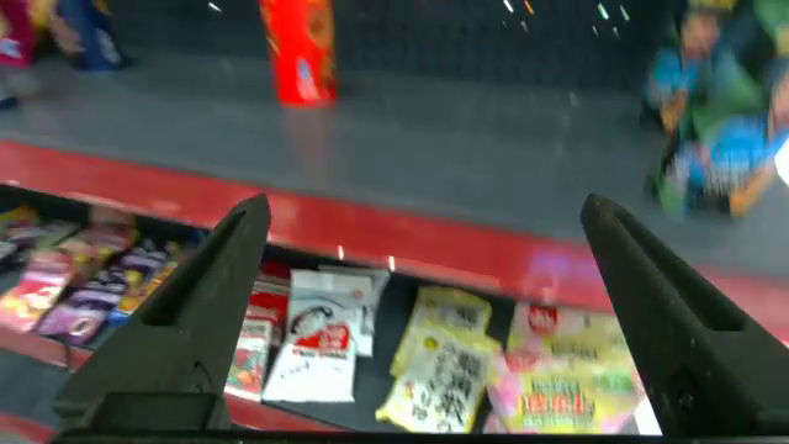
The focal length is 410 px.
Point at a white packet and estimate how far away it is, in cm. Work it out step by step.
Position in the image: (313, 369)
Opposite edges: (276, 361), (354, 361)
Span in pixels = 354 − 276 = 78 px
Actual span ≈ 11.8 cm
Depth = focal length × actual span ÷ span in pixels = 410 × 11.8 ÷ 78 = 62.0 cm
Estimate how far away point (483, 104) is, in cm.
44.9
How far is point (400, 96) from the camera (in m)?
0.466
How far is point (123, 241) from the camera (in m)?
0.865
